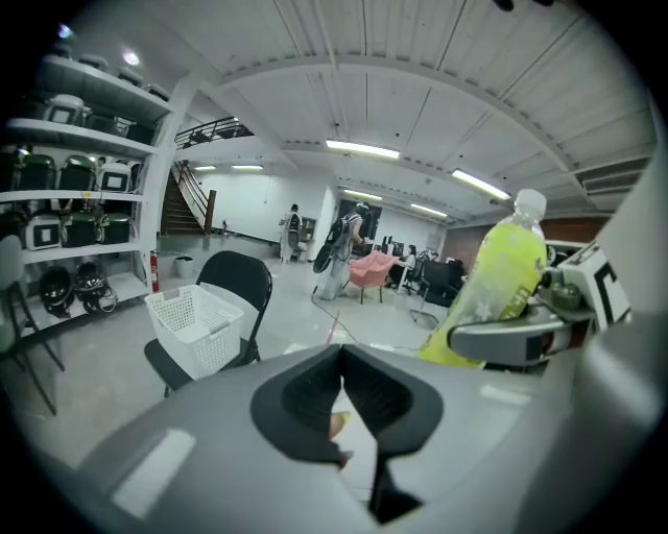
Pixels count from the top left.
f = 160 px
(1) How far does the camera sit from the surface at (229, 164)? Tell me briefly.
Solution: The camera is 431 centimetres from the surface at (229, 164).
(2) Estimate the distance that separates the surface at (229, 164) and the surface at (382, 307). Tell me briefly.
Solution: That's roughly 657 centimetres.
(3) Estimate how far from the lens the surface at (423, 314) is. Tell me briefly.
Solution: Looks like 255 centimetres.
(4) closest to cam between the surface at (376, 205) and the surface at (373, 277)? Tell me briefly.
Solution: Closer: the surface at (373, 277)
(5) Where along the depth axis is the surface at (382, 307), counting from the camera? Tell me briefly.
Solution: Maybe 252 centimetres.
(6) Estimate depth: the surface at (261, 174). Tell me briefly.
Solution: Its depth is about 430 centimetres.
